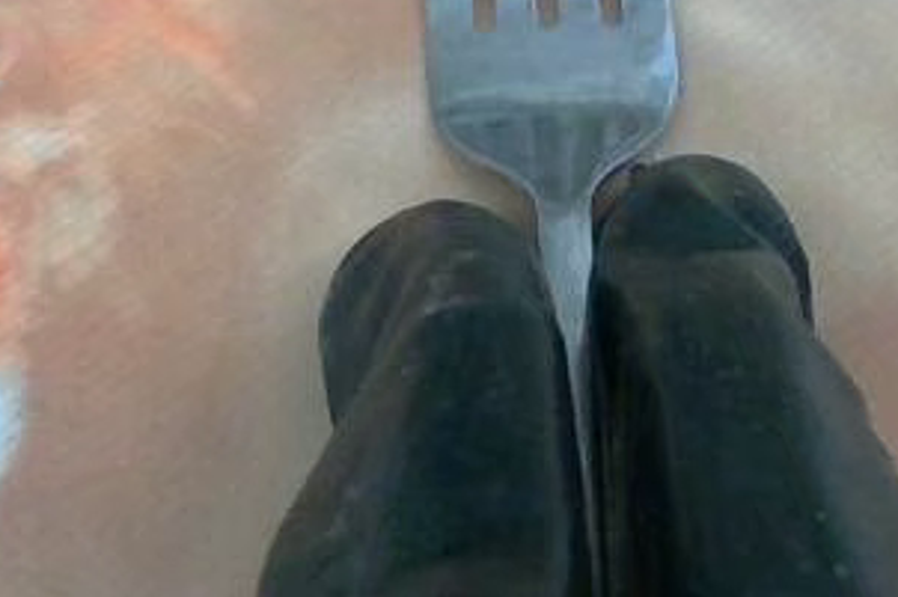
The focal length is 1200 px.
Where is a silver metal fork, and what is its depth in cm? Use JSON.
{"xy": [548, 102], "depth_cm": 11.6}
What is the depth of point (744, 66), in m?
0.114
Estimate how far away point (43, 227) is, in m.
0.109
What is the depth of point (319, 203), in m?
0.112
